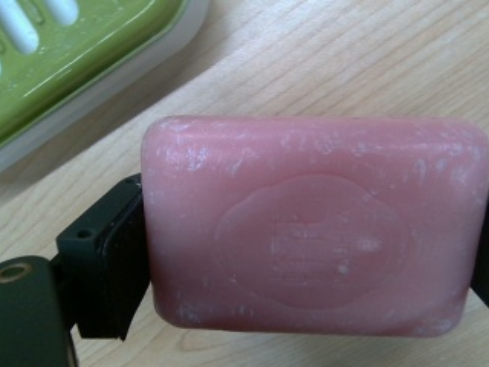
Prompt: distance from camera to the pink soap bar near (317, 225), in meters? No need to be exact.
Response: Around 0.07m.

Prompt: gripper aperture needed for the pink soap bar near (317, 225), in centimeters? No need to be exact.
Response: I'd put it at 5cm.

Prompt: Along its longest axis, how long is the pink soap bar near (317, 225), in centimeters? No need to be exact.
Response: I'd put the pink soap bar near (317, 225) at 7cm.

